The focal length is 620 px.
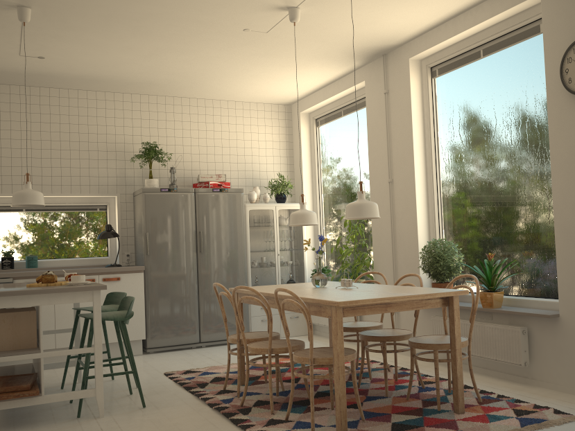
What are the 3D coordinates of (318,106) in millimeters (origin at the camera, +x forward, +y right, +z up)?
(7429, 378, 1319)

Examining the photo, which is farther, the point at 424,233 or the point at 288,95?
the point at 288,95

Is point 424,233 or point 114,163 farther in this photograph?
point 114,163

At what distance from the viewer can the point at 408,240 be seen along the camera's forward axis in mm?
5678

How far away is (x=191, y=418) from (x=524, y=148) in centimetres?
308

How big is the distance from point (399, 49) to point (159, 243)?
317 centimetres

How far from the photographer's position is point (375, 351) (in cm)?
426

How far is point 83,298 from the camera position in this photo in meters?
4.07

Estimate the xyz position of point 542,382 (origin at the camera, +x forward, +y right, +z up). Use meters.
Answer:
(4.24, 1.79, -1.18)

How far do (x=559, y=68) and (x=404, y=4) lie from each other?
51.5 inches

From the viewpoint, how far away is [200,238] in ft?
22.4

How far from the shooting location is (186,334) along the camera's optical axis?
669 centimetres

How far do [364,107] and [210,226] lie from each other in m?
2.14

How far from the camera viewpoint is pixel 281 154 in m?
7.86

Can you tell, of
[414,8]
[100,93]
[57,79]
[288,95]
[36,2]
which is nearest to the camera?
[36,2]

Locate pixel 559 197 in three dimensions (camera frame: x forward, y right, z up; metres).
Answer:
(4.09, 1.84, 0.12)

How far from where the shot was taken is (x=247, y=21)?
501cm

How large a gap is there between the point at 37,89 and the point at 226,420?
4538 millimetres

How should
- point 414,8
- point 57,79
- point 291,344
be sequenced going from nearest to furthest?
point 291,344, point 414,8, point 57,79

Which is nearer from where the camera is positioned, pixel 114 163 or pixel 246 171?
pixel 114 163

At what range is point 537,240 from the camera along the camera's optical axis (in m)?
4.49

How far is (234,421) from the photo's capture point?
3745 millimetres

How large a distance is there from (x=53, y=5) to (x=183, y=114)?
112 inches
